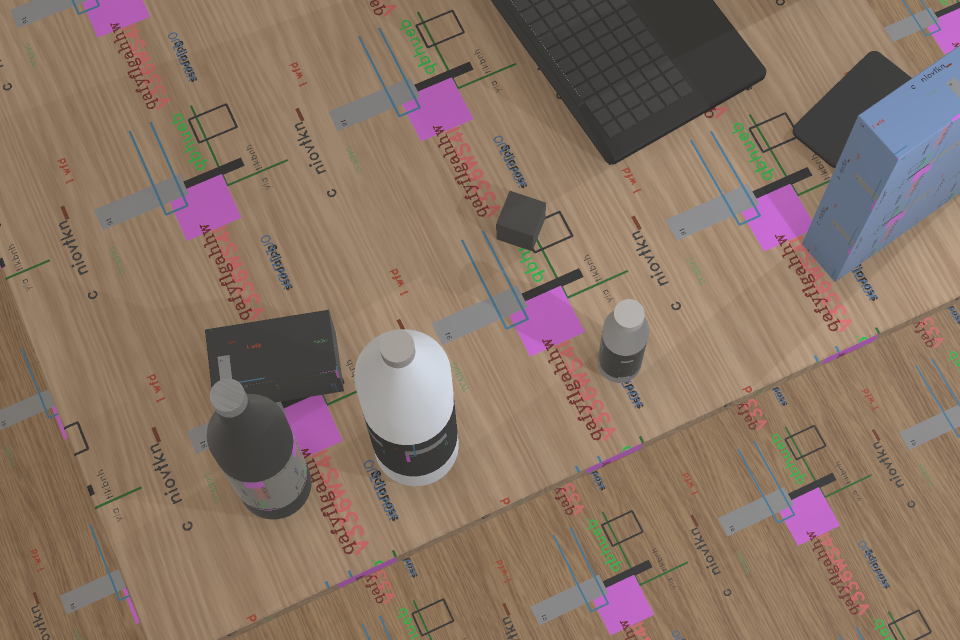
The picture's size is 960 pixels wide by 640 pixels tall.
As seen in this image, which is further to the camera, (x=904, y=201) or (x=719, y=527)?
(x=719, y=527)

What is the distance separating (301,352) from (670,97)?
511mm

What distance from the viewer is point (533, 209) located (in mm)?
1713

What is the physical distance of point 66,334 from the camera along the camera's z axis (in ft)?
5.631

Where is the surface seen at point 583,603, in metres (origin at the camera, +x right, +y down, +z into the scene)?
(0.147, 0.402, 2.269)

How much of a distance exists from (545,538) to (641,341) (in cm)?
77.5

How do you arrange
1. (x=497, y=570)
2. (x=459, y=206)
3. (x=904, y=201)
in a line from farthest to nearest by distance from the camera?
(x=497, y=570), (x=459, y=206), (x=904, y=201)

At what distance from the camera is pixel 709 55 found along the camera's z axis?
1808 mm

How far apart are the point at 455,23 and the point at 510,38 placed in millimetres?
66

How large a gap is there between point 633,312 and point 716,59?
39.7 centimetres

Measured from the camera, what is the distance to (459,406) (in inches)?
66.18

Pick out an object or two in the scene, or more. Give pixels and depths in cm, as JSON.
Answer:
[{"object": "cube", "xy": [520, 220], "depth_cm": 170.9}, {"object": "bottle", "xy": [623, 342], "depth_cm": 158.2}]

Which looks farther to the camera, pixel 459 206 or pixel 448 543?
pixel 448 543

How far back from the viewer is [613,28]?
1821mm

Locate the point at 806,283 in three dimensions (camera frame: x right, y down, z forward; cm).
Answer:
(35.2, -3.9, 172.3)

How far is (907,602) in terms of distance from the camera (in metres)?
2.262

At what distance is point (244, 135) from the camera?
1.796 m

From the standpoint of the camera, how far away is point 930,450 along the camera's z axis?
2339 mm
